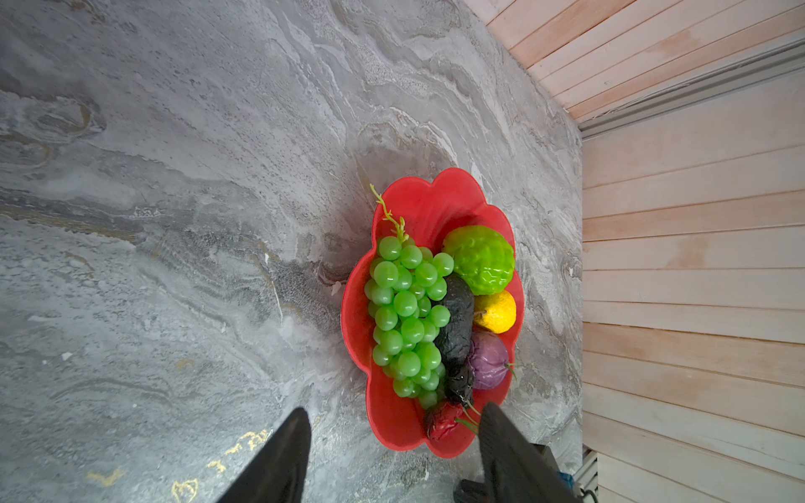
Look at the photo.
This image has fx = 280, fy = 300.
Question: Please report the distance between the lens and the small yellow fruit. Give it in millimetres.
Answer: 305

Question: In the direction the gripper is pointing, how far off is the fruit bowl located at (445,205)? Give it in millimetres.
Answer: 228

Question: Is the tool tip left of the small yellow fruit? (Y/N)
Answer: Y.

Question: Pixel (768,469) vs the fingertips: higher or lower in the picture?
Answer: Lower.

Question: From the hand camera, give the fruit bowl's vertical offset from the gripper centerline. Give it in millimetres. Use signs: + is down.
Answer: -2

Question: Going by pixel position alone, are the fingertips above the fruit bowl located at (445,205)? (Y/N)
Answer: N.

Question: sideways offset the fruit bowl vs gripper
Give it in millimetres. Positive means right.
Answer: 58

